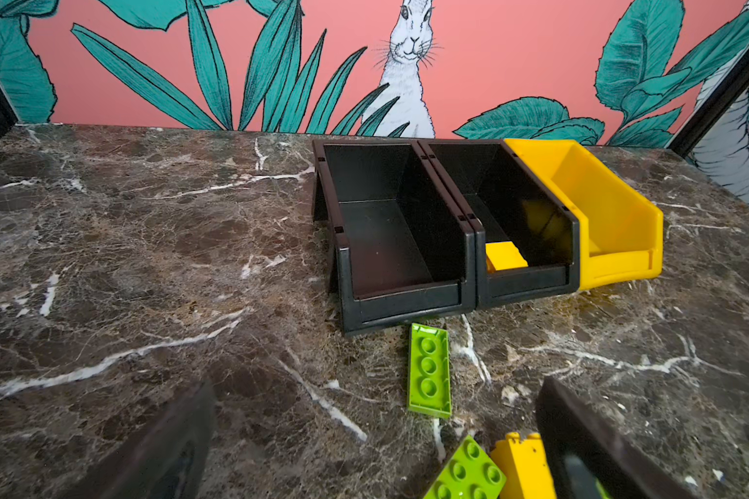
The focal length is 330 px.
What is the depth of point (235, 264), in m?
0.316
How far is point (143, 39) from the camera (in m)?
0.412
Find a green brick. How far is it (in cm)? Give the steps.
Location: (428, 389)
Opposite edges: (409, 370), (448, 371)
Span in the image = sqrt((448 - 409)**2 + (371 - 370)**2) = 39 px
Actual span ~ 3.2 cm
Distance = focal length * actual span / span in the image = 330 * 3.2 / 39 = 27.1 cm
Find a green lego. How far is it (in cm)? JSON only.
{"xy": [470, 481], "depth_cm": 20.8}
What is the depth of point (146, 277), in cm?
29.1
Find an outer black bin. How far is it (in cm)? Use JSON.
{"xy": [402, 239], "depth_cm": 37.4}
